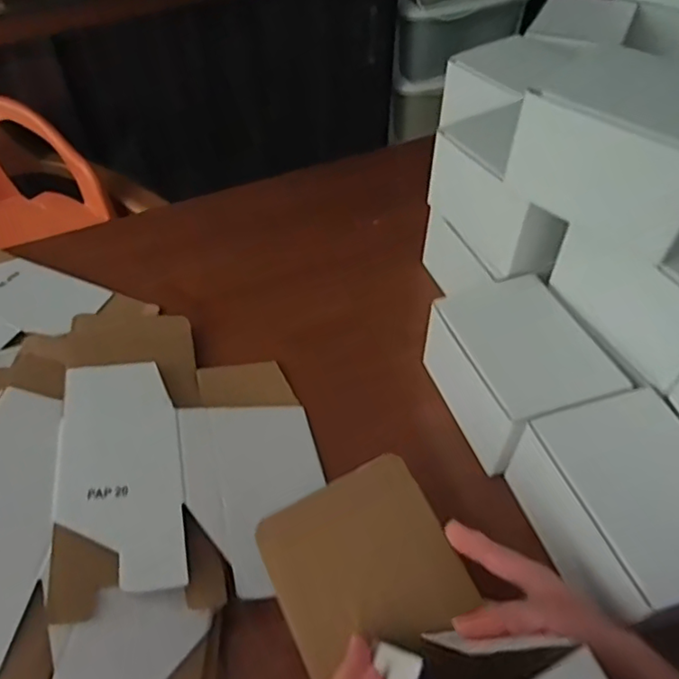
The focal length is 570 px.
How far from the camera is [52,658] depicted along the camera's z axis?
337 mm

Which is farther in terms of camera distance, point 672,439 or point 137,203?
point 137,203

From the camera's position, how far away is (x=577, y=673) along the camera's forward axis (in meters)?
0.309

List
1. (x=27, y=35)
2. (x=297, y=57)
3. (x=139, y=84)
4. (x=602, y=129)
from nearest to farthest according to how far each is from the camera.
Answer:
(x=602, y=129), (x=27, y=35), (x=139, y=84), (x=297, y=57)

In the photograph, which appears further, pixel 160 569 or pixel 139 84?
pixel 139 84

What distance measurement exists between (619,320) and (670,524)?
128 millimetres

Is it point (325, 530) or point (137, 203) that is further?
point (137, 203)

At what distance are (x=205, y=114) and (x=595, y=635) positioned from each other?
117.8cm

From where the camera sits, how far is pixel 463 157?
0.478 metres

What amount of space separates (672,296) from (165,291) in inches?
17.73

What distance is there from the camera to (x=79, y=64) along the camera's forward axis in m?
0.976

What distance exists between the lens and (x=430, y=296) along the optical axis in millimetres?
593

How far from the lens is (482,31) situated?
1226mm

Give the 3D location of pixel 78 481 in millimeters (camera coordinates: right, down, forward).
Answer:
(-187, 100, 404)

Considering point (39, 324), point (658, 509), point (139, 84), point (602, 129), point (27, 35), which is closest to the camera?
point (602, 129)

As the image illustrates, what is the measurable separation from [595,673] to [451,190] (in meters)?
0.348

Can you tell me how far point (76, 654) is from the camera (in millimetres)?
343

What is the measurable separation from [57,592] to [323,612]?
162 millimetres

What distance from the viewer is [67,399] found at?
44.3 cm

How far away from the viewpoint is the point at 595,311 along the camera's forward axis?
0.452 metres

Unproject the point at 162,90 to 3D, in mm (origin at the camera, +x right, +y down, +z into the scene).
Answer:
(-382, -539, 1128)

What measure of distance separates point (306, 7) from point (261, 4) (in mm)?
97

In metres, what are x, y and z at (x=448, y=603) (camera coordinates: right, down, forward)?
(0.061, 0.154, 0.387)
